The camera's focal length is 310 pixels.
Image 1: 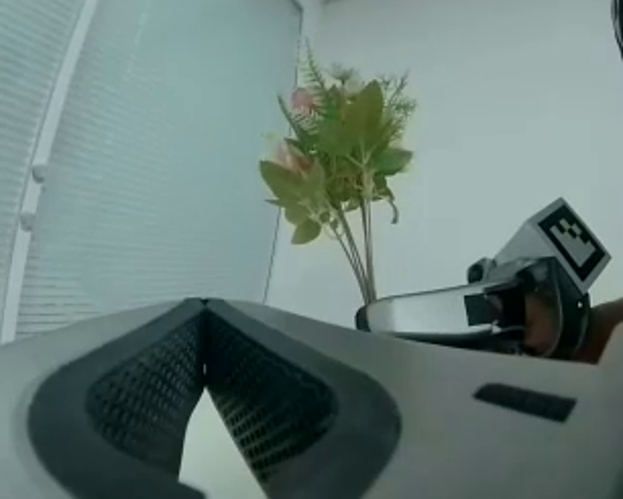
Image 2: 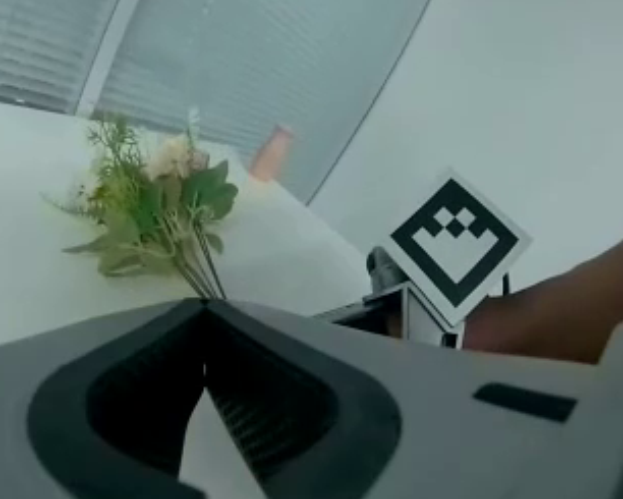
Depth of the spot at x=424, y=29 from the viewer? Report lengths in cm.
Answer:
108.0cm.
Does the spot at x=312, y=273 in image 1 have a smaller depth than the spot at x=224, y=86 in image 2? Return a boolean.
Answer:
False
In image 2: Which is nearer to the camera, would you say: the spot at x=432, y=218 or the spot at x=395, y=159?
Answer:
The spot at x=432, y=218.
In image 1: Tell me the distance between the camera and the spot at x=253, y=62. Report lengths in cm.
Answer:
108.5cm.
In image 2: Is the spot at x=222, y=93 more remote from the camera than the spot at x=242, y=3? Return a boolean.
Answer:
True
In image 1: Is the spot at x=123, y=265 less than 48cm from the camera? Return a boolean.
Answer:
False
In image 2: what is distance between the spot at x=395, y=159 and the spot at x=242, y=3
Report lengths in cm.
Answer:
91.6cm.
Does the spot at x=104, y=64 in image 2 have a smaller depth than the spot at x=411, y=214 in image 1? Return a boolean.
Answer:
True
